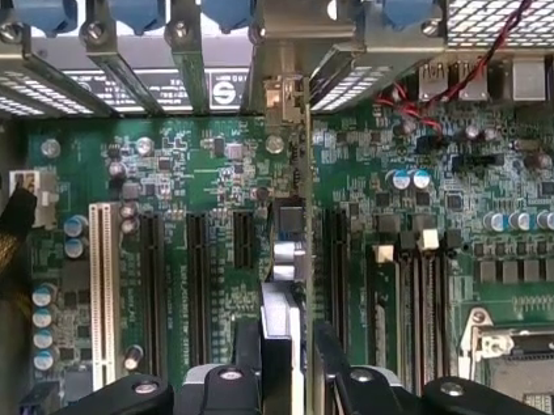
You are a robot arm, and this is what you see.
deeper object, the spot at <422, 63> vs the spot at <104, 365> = spot at <104, 365>
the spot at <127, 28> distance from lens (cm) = 11.7
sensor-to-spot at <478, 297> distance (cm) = 24.6
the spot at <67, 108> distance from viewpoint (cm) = 19.7
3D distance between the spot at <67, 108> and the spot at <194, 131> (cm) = 5.7
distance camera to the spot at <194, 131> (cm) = 23.0
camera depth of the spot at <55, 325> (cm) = 22.4
